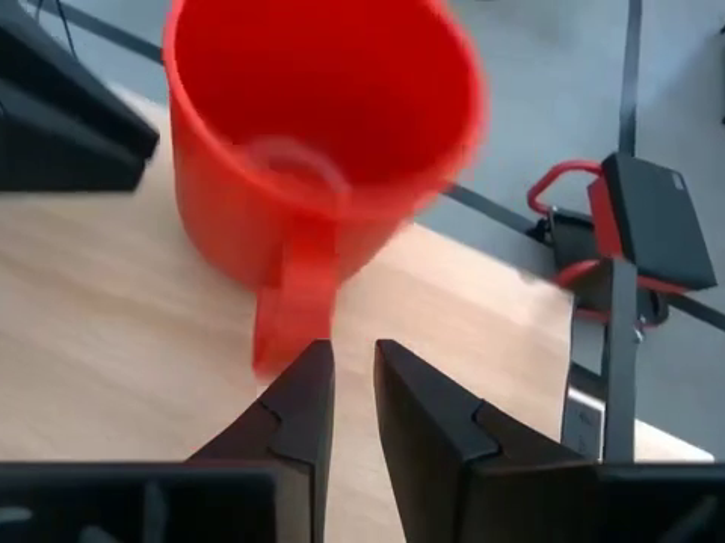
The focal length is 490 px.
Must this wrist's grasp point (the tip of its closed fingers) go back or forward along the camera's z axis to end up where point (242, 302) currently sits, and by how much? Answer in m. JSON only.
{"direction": "forward", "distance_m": 0.079}

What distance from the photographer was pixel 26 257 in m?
0.169

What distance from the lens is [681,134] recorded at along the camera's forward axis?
222.1 cm

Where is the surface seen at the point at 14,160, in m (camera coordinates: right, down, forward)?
(-0.094, -0.030, 0.123)

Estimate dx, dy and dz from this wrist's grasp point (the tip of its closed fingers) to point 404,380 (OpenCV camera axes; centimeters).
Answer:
(0.7, -0.1, -2.6)

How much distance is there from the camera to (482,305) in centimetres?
22.4

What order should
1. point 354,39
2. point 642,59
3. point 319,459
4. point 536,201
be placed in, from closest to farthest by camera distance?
point 319,459, point 354,39, point 536,201, point 642,59

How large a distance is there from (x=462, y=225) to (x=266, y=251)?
1503 mm

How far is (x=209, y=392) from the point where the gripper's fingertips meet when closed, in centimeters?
8.3

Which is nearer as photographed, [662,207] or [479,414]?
[479,414]

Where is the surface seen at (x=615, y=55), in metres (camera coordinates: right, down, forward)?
(1.173, -1.011, 2.405)

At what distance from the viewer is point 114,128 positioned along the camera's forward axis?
14.5 cm

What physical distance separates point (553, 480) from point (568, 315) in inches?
8.28

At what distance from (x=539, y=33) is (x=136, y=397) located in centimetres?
258.0

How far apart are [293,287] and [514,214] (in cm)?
165.8

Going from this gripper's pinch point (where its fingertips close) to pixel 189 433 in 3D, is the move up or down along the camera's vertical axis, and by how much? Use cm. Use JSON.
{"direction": "down", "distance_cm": 3.6}

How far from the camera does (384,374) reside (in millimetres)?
92

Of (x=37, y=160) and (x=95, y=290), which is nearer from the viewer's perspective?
(x=37, y=160)

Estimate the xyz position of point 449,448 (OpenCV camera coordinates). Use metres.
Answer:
(0.011, 0.022, 0.063)

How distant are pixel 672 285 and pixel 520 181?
0.648m

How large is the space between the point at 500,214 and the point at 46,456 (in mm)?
1638

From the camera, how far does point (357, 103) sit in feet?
0.599

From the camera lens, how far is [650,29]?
2630 mm

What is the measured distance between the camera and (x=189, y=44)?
0.138m

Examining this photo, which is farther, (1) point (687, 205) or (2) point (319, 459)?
(1) point (687, 205)

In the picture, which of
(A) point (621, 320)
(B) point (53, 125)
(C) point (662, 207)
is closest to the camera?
(B) point (53, 125)

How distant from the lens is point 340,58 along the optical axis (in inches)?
6.81
